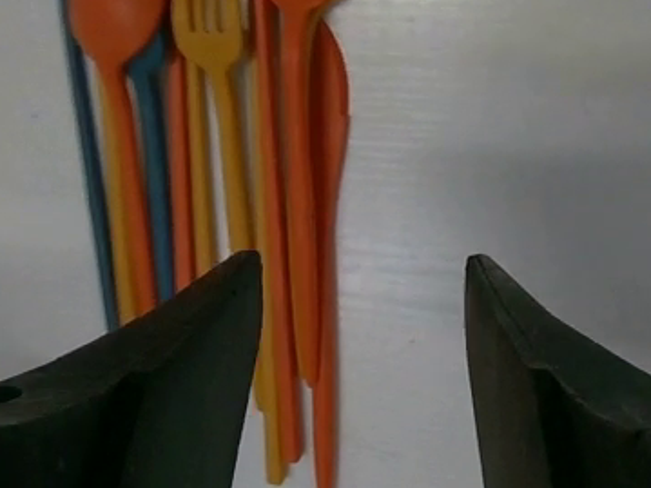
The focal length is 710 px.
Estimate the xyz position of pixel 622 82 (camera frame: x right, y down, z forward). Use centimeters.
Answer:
(8.7, -4.7, 19.9)

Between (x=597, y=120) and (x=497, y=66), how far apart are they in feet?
0.11

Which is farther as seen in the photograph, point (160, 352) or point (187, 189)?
point (187, 189)

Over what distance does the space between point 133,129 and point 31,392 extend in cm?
18.0

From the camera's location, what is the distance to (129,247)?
270mm

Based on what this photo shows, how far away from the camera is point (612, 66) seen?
0.20 meters

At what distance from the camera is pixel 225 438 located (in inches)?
4.81

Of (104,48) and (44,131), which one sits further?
(44,131)

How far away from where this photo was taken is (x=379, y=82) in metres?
0.22

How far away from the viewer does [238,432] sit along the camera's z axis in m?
0.13

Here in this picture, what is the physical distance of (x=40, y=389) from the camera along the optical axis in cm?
8.2

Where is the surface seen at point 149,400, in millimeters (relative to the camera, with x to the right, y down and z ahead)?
(-20, 17, 84)

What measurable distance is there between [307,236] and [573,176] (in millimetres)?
88

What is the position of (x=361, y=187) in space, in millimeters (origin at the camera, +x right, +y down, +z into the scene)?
(12, -19, 237)

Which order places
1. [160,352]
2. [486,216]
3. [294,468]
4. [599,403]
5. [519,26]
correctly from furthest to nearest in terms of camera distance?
[294,468] > [486,216] > [519,26] > [160,352] > [599,403]

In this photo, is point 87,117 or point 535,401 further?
point 87,117

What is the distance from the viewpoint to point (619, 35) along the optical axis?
0.20m

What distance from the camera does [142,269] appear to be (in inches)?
10.61

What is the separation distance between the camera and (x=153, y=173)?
0.832 ft

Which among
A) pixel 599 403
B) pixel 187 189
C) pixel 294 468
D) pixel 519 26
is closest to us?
pixel 599 403

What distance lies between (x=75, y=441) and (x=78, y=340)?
0.25 meters

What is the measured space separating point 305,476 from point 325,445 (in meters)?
0.02

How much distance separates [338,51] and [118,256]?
0.378ft
